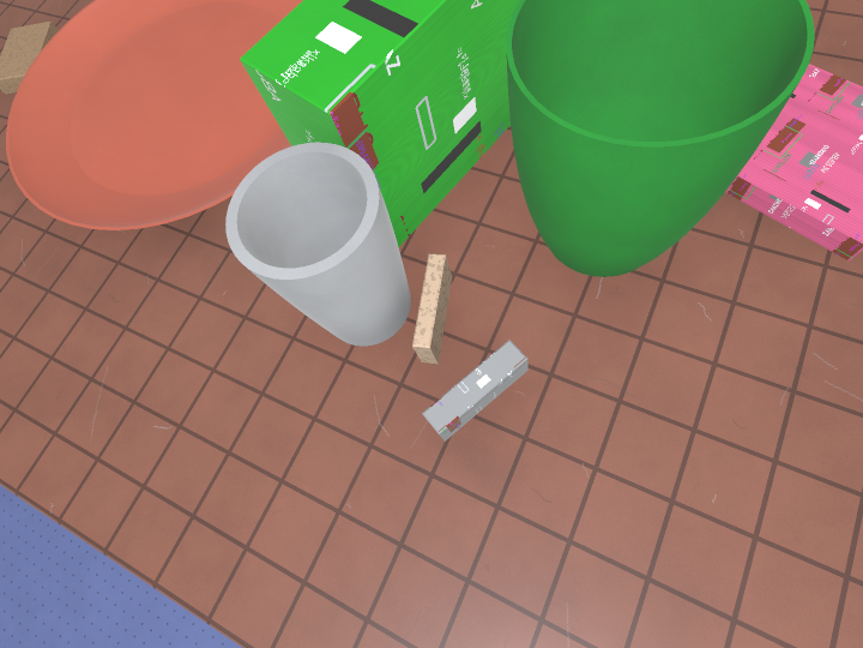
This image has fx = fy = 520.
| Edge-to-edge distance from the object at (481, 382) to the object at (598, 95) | 4.9 centimetres |
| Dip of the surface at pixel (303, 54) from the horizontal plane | 0 degrees |
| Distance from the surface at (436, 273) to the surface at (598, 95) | 11.7 centimetres |
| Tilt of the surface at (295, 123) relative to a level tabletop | 90 degrees |
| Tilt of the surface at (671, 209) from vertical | 3 degrees |
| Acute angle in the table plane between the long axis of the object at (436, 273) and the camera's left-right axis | 81 degrees |
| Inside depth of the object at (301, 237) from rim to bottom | 8.6 centimetres |
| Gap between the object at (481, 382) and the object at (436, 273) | 2.0 centimetres |
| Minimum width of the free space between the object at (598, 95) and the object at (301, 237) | 5.7 centimetres |
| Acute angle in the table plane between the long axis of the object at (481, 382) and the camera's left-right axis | 39 degrees |
